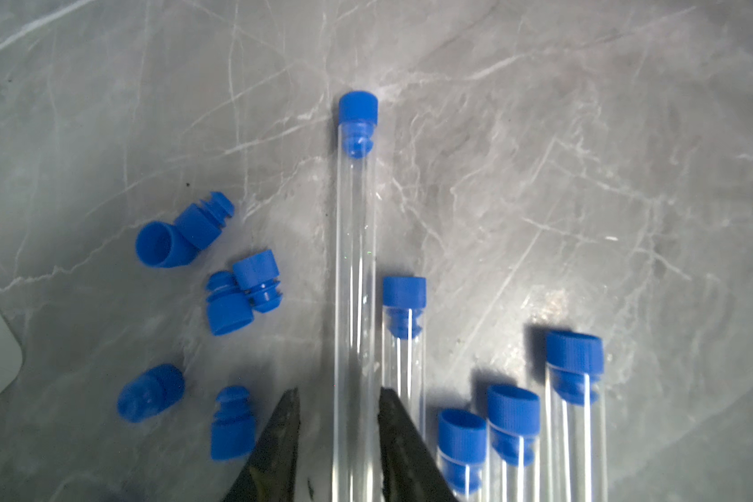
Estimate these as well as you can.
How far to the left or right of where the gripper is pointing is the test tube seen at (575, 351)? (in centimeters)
Roughly 7.4 cm to the right.

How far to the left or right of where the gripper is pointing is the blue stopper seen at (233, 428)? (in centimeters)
Roughly 3.9 cm to the left.

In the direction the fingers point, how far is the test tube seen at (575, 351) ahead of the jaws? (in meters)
Approx. 0.008 m.

